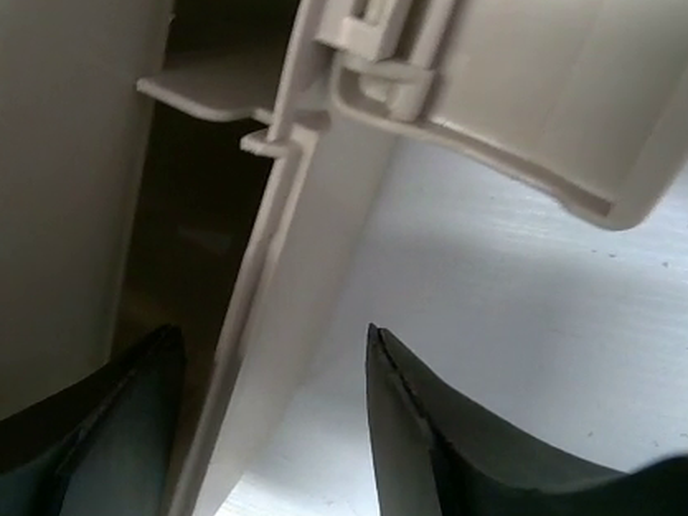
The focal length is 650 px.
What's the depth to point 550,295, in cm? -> 20.4
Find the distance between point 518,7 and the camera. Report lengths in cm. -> 8.9
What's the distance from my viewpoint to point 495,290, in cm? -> 21.0
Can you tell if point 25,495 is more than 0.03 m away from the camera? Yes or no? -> yes
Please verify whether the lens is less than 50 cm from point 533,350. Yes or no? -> yes
